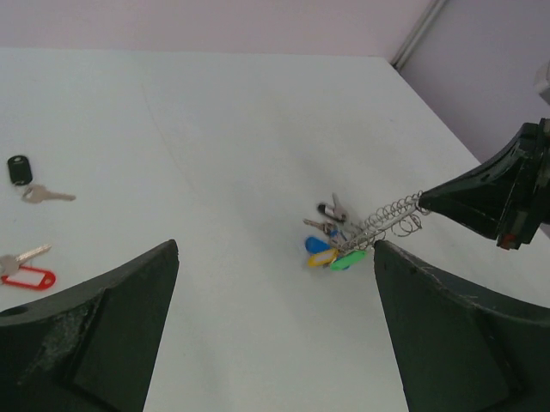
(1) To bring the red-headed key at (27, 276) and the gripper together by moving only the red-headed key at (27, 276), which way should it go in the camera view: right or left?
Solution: right
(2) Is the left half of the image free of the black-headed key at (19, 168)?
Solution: no
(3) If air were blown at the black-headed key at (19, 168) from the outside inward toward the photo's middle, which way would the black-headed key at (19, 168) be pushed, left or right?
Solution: right
